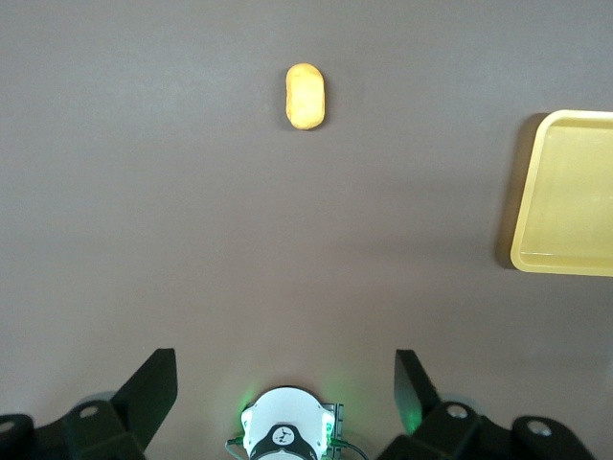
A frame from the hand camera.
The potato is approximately 57 millimeters in width.
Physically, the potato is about 92 millimeters in length.
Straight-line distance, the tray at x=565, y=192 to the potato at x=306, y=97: 441 millimeters.
